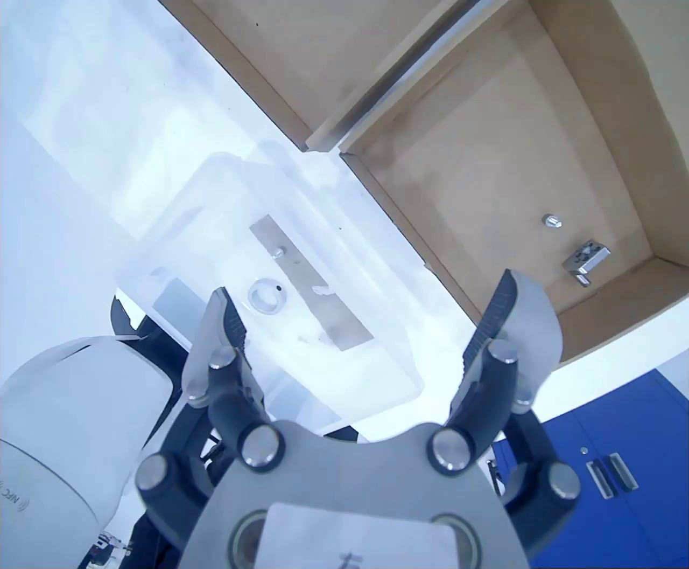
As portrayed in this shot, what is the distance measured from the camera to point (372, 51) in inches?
9.11

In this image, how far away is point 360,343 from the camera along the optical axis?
14.61 inches

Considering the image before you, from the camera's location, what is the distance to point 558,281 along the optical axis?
302 mm

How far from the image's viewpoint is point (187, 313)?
30.9cm

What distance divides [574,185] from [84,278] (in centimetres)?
176.7

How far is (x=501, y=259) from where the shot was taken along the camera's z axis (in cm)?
29.7

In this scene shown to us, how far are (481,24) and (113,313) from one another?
1299 mm

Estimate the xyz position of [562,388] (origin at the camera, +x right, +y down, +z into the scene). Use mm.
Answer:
(304, 170, 371)

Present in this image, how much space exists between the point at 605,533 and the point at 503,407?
1024 millimetres

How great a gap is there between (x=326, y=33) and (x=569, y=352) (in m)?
0.407

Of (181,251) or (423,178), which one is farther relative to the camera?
(181,251)

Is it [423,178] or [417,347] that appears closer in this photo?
[423,178]

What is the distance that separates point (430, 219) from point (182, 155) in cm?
29.7

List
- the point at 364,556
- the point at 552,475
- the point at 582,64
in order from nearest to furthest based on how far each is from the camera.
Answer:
the point at 364,556 < the point at 552,475 < the point at 582,64

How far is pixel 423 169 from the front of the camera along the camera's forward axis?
264 millimetres

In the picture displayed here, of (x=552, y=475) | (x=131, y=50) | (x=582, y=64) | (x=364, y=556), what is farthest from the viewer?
(x=131, y=50)

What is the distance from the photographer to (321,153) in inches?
10.89

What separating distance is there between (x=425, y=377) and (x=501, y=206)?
0.852ft

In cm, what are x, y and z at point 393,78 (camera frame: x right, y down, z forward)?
(3.2, -16.3, 21.0)

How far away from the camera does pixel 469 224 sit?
0.284m

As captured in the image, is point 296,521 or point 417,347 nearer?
point 296,521

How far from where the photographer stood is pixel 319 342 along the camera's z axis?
37.7 cm

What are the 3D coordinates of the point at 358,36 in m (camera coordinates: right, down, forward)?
(0.002, -0.219, 0.227)
